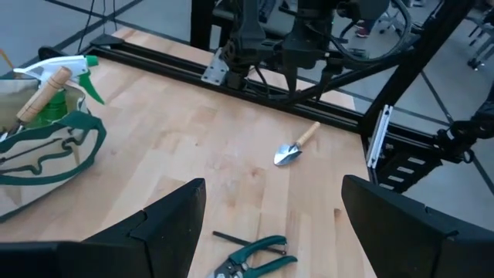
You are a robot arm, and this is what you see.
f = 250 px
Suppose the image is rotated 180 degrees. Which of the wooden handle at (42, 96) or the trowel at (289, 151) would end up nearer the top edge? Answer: The trowel
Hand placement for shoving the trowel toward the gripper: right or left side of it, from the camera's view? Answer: Right
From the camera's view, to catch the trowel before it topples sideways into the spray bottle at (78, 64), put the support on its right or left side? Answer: Left
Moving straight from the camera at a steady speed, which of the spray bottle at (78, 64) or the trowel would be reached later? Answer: The trowel
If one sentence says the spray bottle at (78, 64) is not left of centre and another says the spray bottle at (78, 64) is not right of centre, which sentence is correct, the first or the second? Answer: The second
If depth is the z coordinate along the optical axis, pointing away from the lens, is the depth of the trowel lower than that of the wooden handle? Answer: No
